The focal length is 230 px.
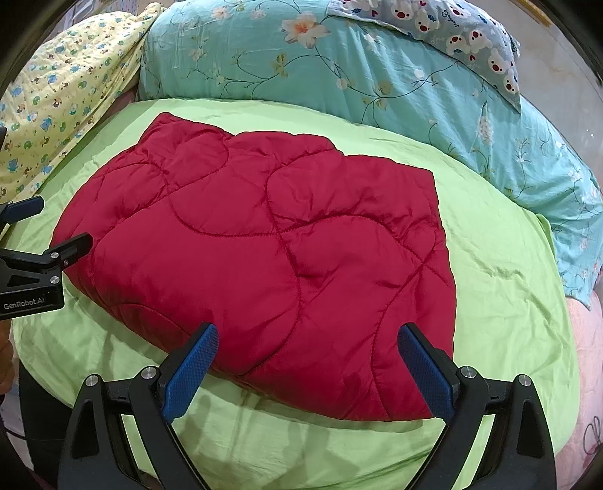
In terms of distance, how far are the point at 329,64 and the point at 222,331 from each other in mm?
582

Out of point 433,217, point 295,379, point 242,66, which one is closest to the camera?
point 295,379

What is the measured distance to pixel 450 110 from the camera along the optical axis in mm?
418

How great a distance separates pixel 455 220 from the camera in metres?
0.367

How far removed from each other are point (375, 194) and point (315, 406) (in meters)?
0.197

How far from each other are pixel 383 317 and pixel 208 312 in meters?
0.128

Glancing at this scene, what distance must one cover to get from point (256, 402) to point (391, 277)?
0.553 feet

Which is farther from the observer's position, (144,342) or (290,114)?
(290,114)

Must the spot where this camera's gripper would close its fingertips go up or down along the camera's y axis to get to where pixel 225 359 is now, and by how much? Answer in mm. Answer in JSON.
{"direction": "down", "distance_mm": 33}

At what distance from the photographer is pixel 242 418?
17.5 centimetres

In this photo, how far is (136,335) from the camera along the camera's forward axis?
0.198 meters

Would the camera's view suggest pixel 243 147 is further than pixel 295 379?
Yes

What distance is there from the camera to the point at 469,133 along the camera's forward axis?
1.445 feet

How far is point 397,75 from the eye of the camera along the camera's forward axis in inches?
15.45

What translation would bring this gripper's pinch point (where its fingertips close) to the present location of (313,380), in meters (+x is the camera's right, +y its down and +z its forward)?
(0.004, 0.046, 0.013)

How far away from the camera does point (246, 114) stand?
474 millimetres

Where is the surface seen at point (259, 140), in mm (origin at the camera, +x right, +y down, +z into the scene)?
(-59, -151, 264)

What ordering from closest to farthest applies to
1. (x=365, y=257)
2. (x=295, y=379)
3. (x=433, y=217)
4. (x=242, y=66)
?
(x=295, y=379) → (x=365, y=257) → (x=433, y=217) → (x=242, y=66)

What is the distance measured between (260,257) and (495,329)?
0.322 metres

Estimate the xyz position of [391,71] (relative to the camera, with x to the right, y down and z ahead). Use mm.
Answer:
(204, -444, 388)

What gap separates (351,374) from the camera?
0.144 metres

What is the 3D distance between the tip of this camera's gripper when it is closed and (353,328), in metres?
0.045

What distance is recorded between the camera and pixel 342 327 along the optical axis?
0.514 ft

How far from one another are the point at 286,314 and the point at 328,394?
0.065 meters

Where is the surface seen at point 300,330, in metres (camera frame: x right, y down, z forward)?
(-0.004, 0.049, 0.153)

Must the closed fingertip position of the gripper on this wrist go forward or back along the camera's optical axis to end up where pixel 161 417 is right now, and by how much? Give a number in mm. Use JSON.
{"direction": "back", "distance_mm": 83}

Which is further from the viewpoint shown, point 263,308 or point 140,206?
point 140,206
